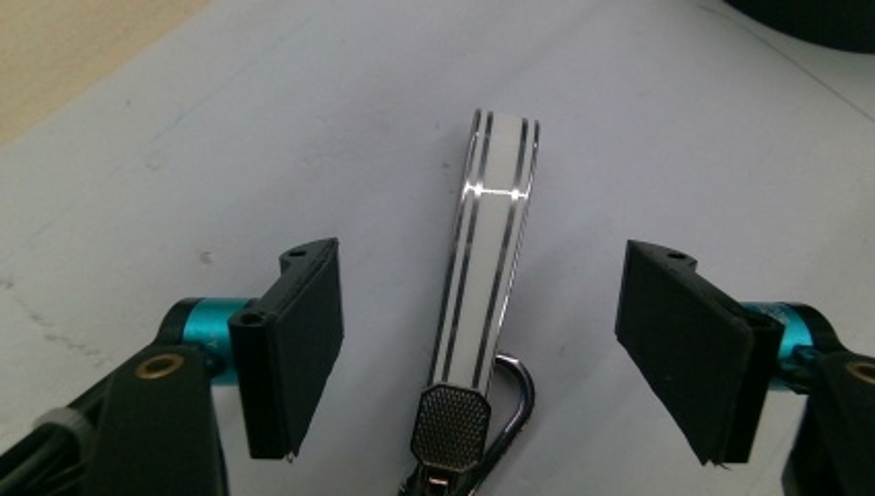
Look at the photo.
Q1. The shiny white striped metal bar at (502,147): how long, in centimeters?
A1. 7.2 centimetres.

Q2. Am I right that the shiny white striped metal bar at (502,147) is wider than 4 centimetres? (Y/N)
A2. N.

